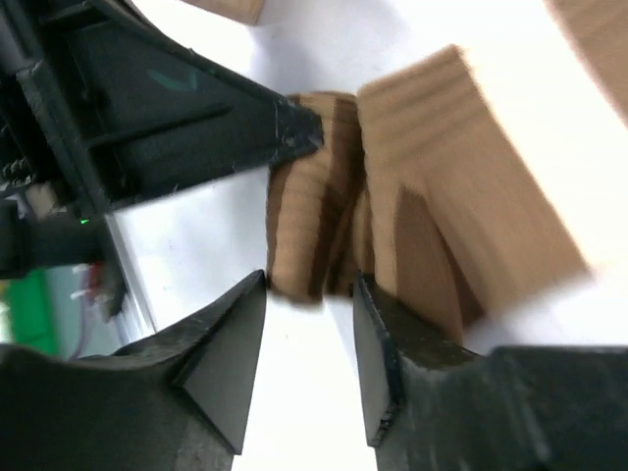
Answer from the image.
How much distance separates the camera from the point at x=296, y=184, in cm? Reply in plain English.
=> In this image, the depth of the point at x=296, y=184 is roughly 14.2 centimetres.
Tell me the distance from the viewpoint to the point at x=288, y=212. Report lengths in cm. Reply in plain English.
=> The point at x=288, y=212 lies at roughly 14.2 centimetres from the camera.
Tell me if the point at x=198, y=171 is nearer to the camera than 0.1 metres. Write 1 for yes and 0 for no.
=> 0
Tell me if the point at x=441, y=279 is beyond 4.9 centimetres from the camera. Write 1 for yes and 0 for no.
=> 1
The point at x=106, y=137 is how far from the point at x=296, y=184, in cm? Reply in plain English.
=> Going straight from the point at x=296, y=184 to the point at x=106, y=137 covers 6.6 centimetres.
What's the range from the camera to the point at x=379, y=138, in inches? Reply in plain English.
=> The depth of the point at x=379, y=138 is 4.8 inches.
